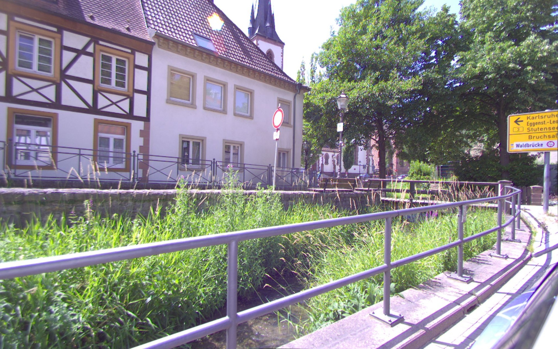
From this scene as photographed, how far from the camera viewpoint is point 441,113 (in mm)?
19298

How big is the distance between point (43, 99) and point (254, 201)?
8849 mm

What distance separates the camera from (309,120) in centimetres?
1921

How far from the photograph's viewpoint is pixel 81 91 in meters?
10.5

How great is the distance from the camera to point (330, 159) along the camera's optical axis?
7280cm

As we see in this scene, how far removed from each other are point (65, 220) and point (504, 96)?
74.3 feet

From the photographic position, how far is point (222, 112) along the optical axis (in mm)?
14610

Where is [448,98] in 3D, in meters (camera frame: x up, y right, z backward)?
(4.09, 10.16, -16.88)

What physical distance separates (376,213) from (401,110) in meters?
10.6

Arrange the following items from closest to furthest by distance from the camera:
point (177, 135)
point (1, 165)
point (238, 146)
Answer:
1. point (1, 165)
2. point (177, 135)
3. point (238, 146)

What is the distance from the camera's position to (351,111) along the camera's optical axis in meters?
19.2

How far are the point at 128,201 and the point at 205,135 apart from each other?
8.88 meters

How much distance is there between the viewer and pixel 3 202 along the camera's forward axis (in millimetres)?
4230

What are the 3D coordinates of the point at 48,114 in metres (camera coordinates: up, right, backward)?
(1.85, -7.74, -9.86)

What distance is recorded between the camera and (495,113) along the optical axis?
18638 mm

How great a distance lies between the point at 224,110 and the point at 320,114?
647cm

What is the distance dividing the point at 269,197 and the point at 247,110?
10.6 meters

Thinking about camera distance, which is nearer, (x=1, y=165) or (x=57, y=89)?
(x=1, y=165)

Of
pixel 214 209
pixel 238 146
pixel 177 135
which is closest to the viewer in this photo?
pixel 214 209

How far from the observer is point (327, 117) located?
21666mm

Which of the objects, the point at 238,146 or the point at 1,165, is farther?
the point at 238,146

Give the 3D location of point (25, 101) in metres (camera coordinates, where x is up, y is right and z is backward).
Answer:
(2.22, -8.21, -9.48)
